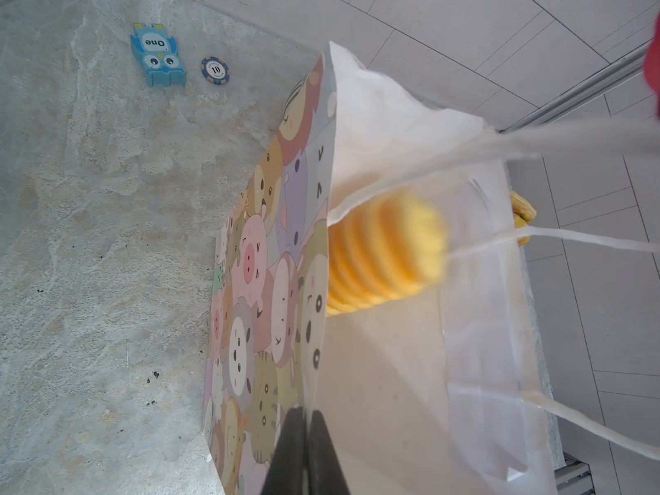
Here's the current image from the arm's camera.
Input: Which side would I find the poker chip on relative to my fingers, left or right?
Output: left
Input: Which side would I find the blue owl box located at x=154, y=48 on relative to my fingers, left or right?
Output: left
Input: Along the direction of approach, how far does the blue owl box lie ahead of the tips? Roughly is fine.
Output: 362 mm
Input: Along the approach axis only, how far from the fingertips to the poker chip? Roughly is fine.
Output: 407 mm
Input: Which direction along the image's vertical axis must the gripper shift to point at the poker chip?
Output: up
Input: Report the blue owl box's offset above or below the gripper's aim line in the tool frame. Roughly is fine.
Output: up: 152 mm
